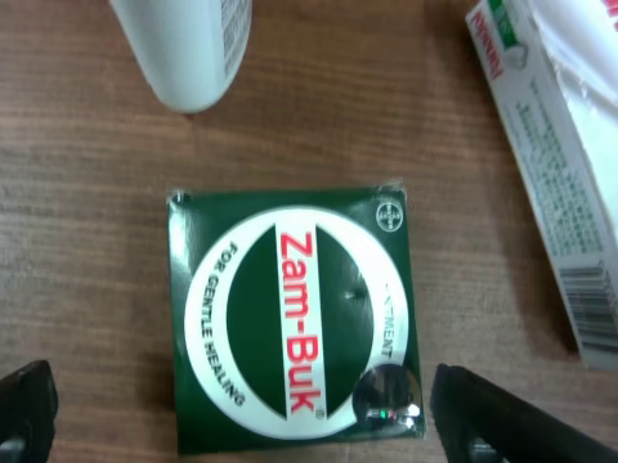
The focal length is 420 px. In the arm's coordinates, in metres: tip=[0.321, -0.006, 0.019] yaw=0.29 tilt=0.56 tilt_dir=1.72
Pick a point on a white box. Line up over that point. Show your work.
White box: pixel (574, 55)
Going straight down, the gripper lands at: (252, 378)
Offset right in the image ~ 0.088 m
Offset up in the image ~ 0.084 m
Image right, in the arm's axes = (cos(yaw), sin(yaw)) = (cos(0.29), sin(0.29)) = (0.958, 0.286)
Image up, in the arm's axes = (-sin(yaw), cos(yaw)) = (-0.286, 0.958)
Move = offset right * image right + offset up * image up = 0.088 * (0.958, 0.286) + 0.084 * (-0.286, 0.958) = (0.060, 0.106) m
New position = tip + move = (0.321, -0.006) + (0.060, 0.106) = (0.381, 0.100) m
Distance to move = sqrt(0.060**2 + 0.106**2) = 0.122 m
Lined up already (within 0.02 m)? 0.122 >= 0.02, so no
